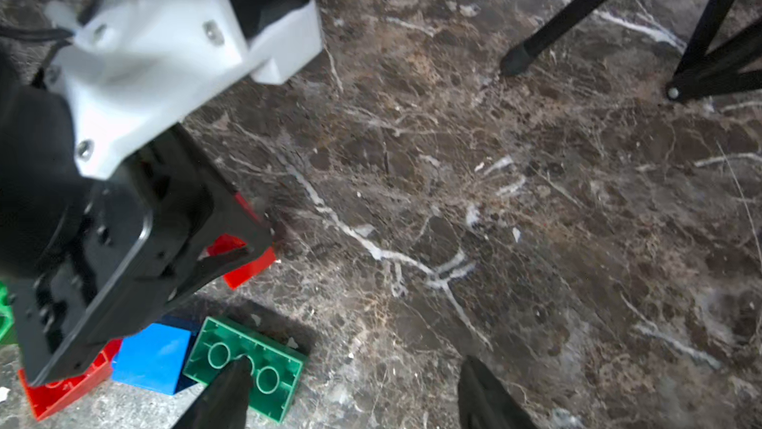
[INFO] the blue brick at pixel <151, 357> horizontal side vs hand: left
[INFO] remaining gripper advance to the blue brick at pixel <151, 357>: 6.5 centimetres
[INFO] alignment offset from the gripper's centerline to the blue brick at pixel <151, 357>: left: 11.2 centimetres and down: 7.8 centimetres
